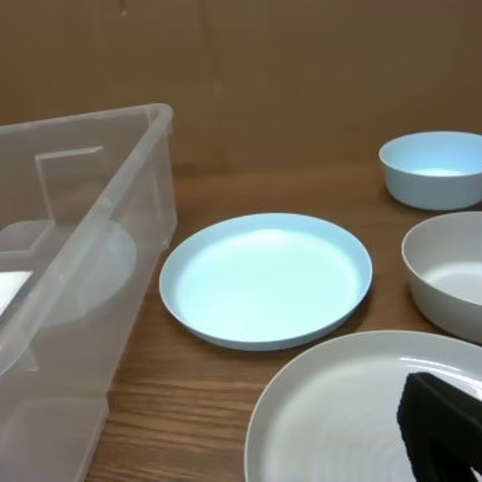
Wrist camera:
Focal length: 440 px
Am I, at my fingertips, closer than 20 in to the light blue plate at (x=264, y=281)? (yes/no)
Yes

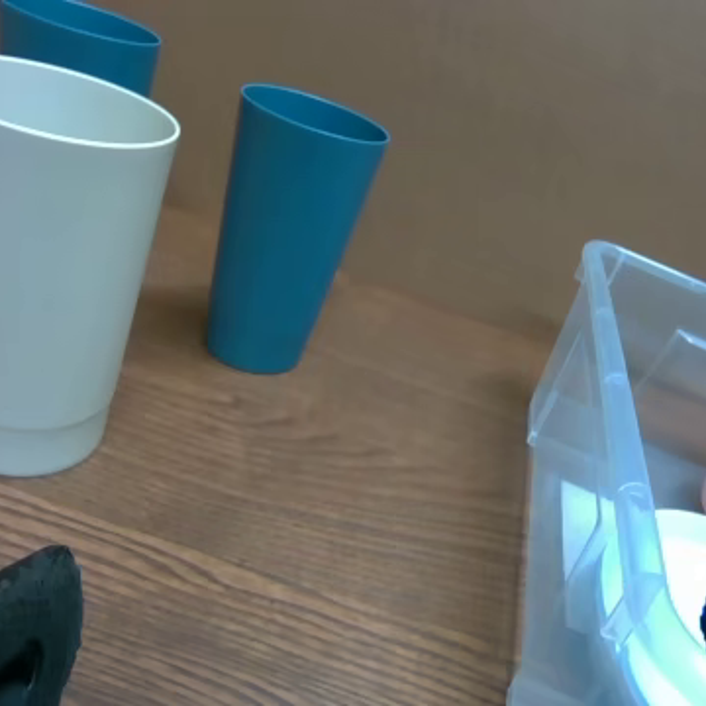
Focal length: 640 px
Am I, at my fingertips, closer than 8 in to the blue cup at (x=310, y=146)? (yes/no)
No

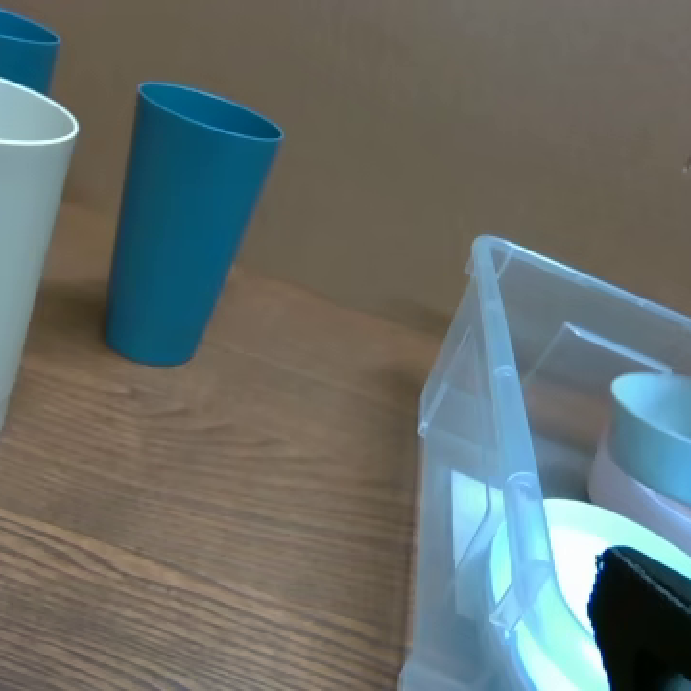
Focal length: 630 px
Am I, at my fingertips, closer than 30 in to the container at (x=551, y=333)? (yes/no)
Yes

